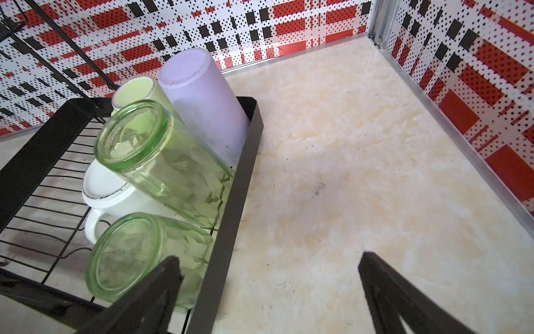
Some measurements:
Suppose you drive the end effector forward by 6 centimetres. Would you still come up short of the lilac tumbler? Yes or no? -> yes
Do the fingers need to come up or go down in the wrist cam's view to aim at the lilac tumbler? -> up
Measure the gap from the fingertips to the white mug @ x=110, y=195. -> 20.2 centimetres
